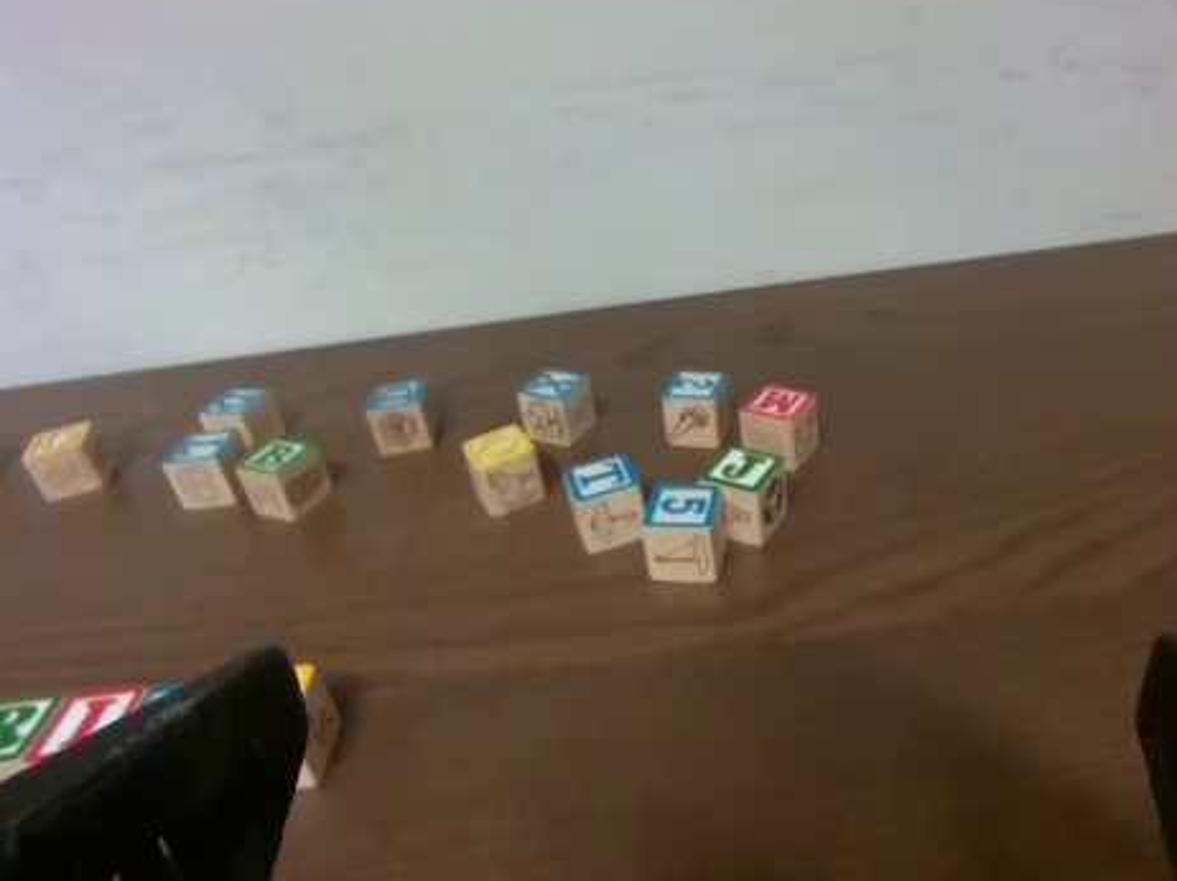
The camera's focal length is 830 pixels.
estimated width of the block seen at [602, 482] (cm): 3.0
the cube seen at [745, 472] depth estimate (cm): 36.8
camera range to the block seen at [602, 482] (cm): 37.1
